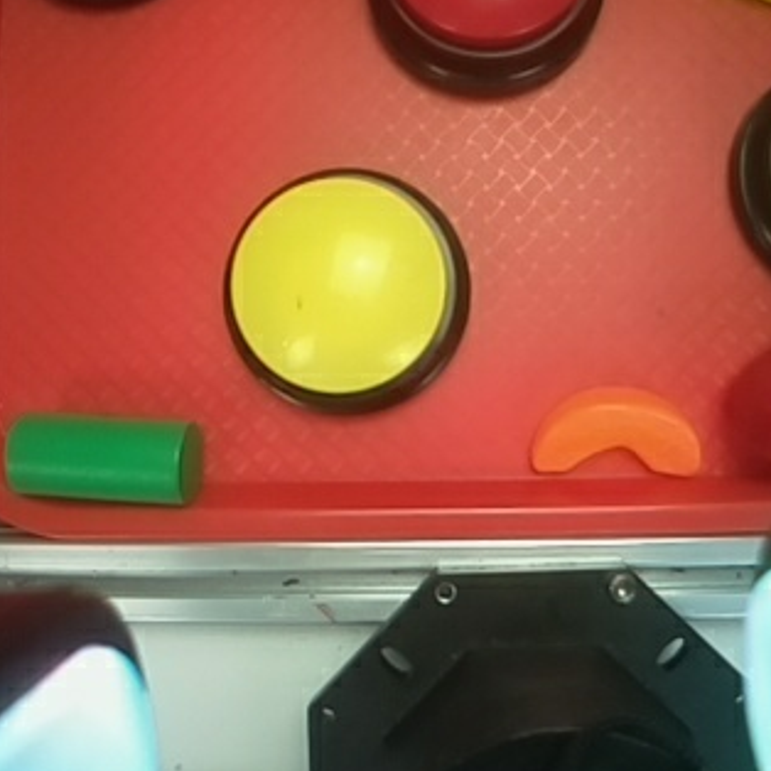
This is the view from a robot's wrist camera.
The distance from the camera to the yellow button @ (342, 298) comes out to 261 mm.
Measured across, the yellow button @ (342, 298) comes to 77 mm.
